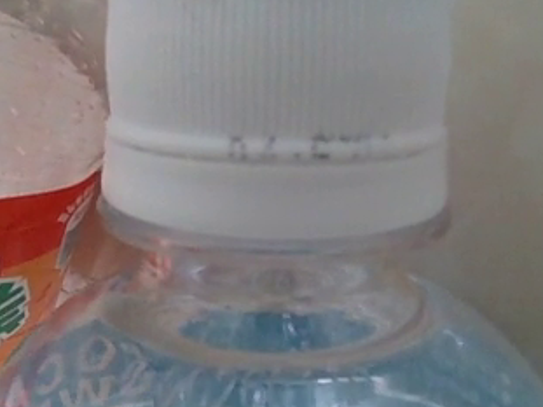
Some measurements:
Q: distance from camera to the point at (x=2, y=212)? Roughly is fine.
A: around 3 in
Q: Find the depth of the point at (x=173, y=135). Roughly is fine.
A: around 3 in
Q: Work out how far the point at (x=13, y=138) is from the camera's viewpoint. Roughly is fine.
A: around 3 in
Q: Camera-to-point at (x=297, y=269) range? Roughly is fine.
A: around 3 in
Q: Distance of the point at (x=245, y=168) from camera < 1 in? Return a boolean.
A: false
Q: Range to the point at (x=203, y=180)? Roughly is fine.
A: around 3 in
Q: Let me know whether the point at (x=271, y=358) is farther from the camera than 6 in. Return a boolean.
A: false
